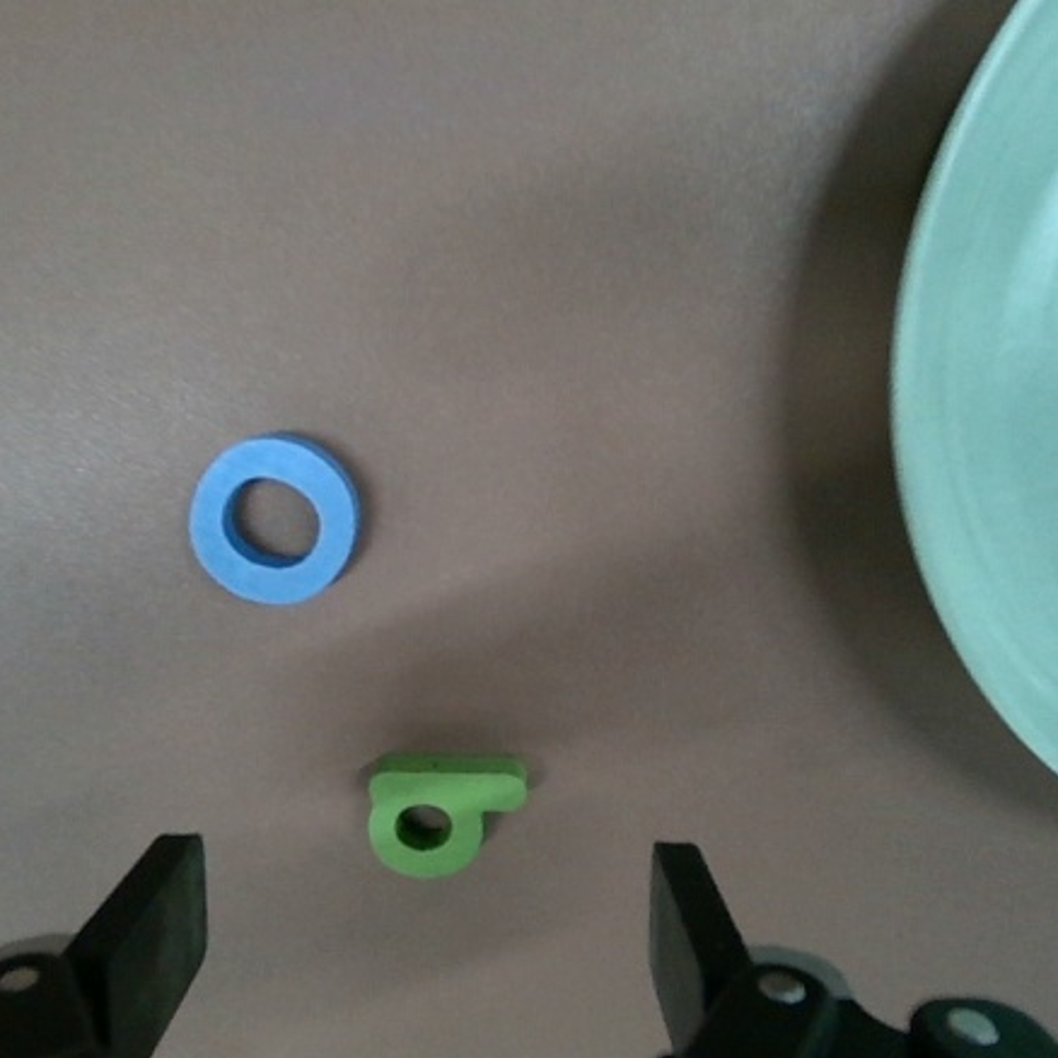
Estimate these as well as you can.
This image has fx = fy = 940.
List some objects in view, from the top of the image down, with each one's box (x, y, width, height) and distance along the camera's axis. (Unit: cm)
1. blue ring: [188, 432, 172, 172]; 18.3 cm
2. green plastic part: [367, 754, 160, 125]; 20.1 cm

